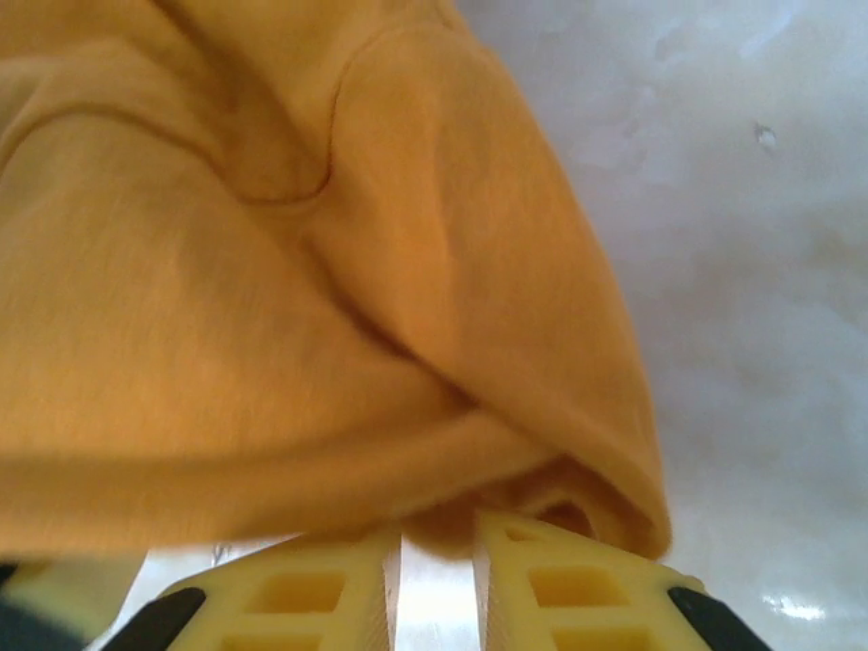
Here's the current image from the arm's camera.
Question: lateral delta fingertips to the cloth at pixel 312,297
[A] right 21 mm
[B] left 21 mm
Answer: B

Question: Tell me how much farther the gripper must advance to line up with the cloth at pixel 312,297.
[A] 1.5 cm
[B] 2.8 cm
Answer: A

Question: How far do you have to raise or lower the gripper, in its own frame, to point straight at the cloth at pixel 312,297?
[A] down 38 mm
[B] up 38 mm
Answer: B

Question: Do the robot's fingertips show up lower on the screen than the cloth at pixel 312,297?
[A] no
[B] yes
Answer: B

